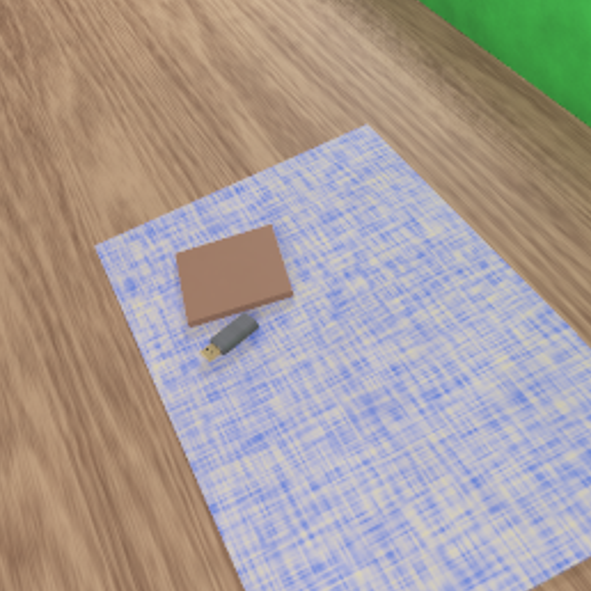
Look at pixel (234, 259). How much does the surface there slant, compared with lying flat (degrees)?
0°
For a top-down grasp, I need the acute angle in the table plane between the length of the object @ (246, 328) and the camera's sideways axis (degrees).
42°
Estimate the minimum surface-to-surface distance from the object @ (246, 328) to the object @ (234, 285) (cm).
0.9 centimeters
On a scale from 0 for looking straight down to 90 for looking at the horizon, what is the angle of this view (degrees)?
46°
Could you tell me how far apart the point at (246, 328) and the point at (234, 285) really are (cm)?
5.6 centimeters
